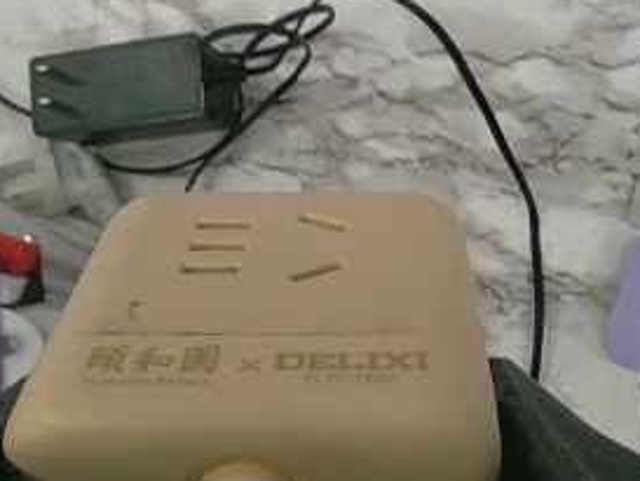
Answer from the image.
- For a robot that picked up the beige cube adapter seen at 252,439, which way would it carry it to reach the black adapter seen at 141,87, left or right in the frame?
- Left
- Considering only the vertical axis of the image, is the beige cube adapter seen at 252,439 down or up from the black adapter seen at 141,87?
- Down
- is the beige cube adapter seen at 252,439 farther from the camera than the black adapter seen at 141,87 or closer? one word please
- Closer
- Hey, can you tell me if the black adapter seen at 141,87 is wider than 1in? (yes/no)
- Yes
